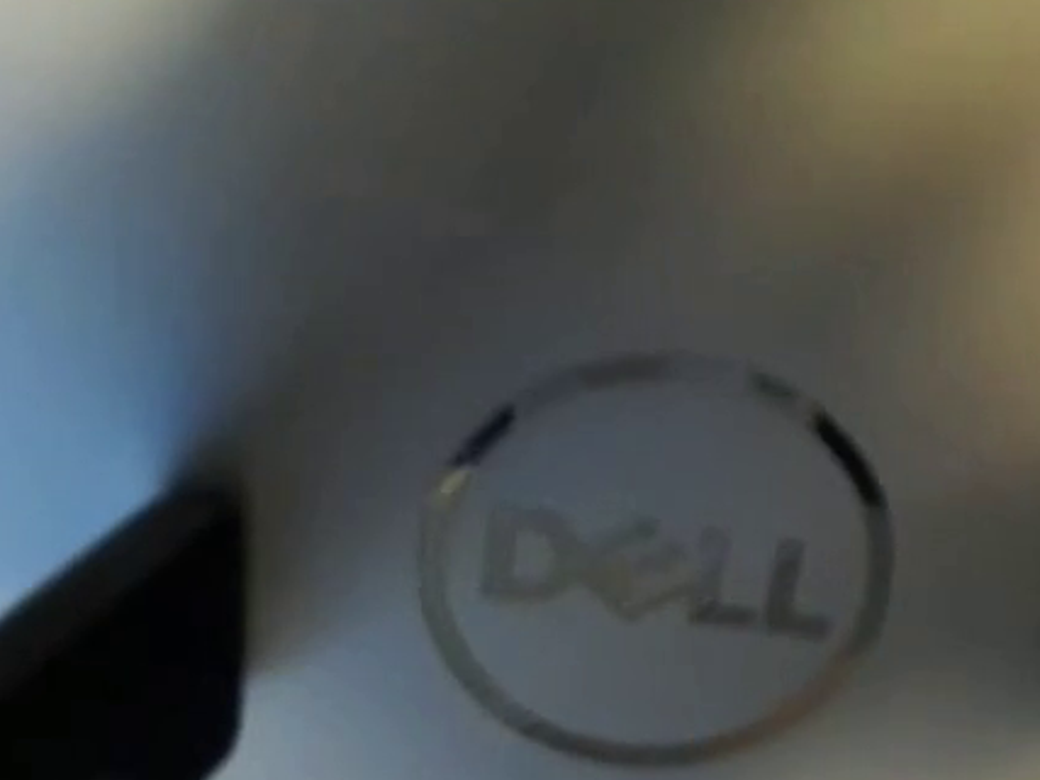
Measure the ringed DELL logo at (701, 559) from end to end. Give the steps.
Actual size ≈ 3.9 cm
Edge pixels: (420, 559), (890, 559)
Size in pixels = 890 − 420 = 470 px
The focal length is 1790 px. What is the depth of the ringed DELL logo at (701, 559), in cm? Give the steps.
Distance = focal length × actual size / size in pixels = 1790 × 3.9 / 470 = 14.9 cm
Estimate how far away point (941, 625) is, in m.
0.152
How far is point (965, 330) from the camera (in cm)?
14.5
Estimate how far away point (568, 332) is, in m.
0.146
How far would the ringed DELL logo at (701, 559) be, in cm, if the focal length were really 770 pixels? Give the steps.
Distance = focal length × actual size / size in pixels = 770 × 3.9 / 470 = 6.4 cm
